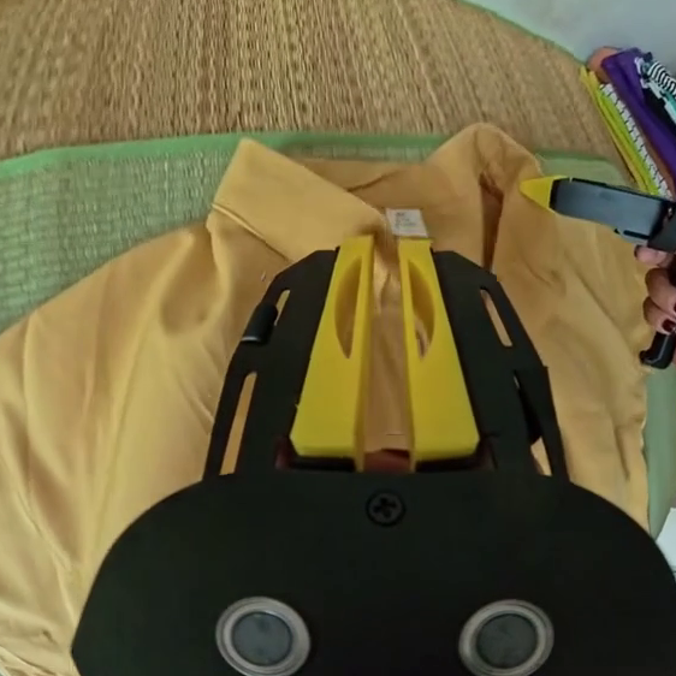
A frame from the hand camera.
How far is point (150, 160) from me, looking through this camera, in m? 0.153 m
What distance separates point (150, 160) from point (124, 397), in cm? 12.2 cm
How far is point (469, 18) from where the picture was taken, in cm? 25.0 cm
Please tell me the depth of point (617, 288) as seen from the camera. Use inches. 11.8 in
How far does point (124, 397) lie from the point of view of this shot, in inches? 5.7 in
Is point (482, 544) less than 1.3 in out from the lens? no
